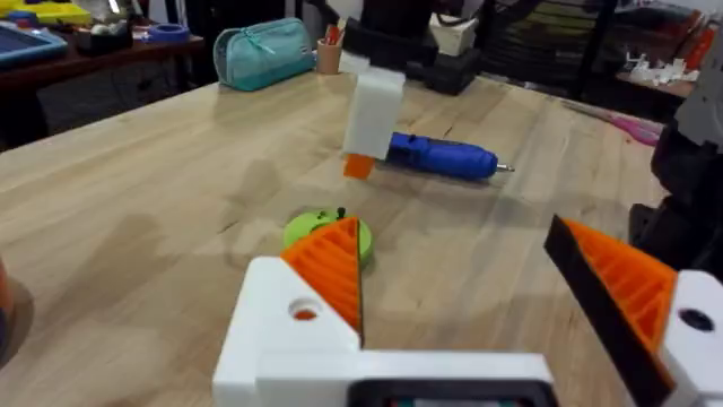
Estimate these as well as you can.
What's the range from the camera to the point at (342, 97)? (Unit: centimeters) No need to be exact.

74 cm.

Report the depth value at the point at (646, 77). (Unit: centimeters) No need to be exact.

159 cm.

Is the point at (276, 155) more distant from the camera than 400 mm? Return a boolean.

True

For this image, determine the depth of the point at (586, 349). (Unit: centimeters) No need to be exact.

35 cm.

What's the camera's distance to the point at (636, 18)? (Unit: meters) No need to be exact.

1.63 m.

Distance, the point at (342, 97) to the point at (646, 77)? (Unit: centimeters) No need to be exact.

146 cm.

